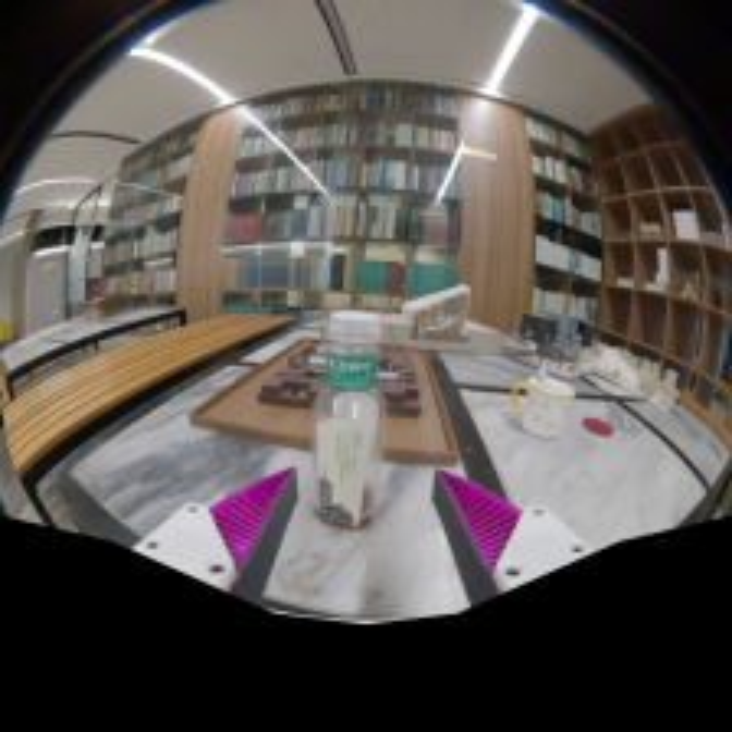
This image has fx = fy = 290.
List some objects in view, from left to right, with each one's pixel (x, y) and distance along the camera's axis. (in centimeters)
wooden tray: [236, 410], 47.1 cm
book: [338, 263], 241.9 cm
clear plastic bottle: [351, 410], 22.2 cm
book: [370, 276], 242.2 cm
wooden bookshelf: [383, 151], 211.5 cm
book: [393, 272], 239.0 cm
book: [403, 132], 197.3 cm
white architectural model: [439, 321], 107.1 cm
yellow white mug: [550, 400], 41.4 cm
wooden bookshelf: [566, 178], 184.6 cm
red round coaster: [596, 426], 46.9 cm

